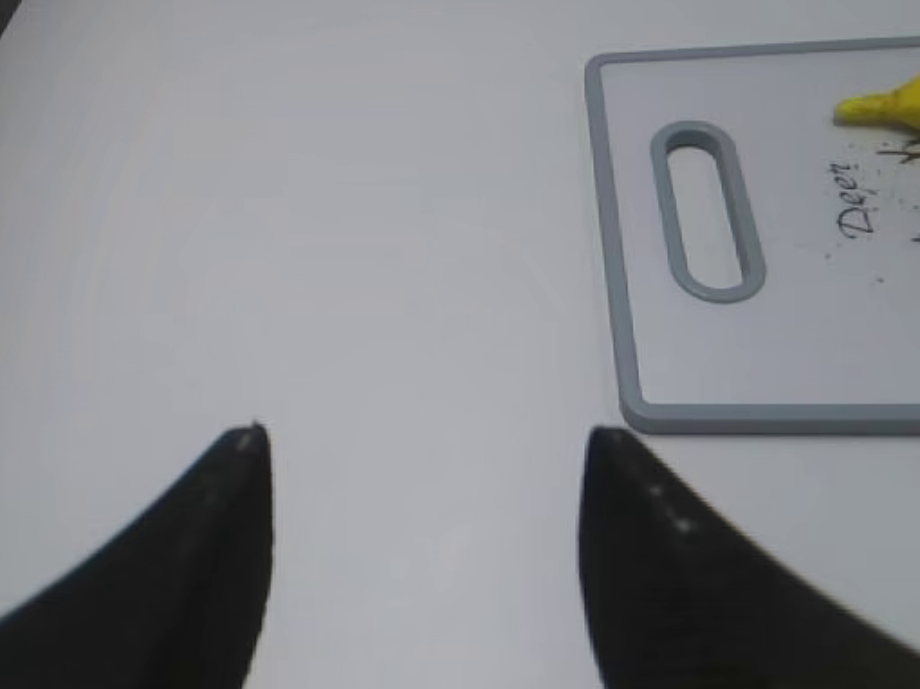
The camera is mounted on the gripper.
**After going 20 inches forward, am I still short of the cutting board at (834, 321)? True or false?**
false

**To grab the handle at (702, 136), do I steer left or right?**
My answer: right.

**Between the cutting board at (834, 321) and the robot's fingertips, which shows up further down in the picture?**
The robot's fingertips are further down in the picture.

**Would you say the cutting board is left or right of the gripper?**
The answer is right.

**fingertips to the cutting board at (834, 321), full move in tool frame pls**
It's 6.9 inches right, 3.3 inches down and 9.5 inches forward in the gripper's frame.

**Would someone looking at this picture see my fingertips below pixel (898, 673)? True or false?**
False.

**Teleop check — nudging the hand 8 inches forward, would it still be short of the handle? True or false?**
true

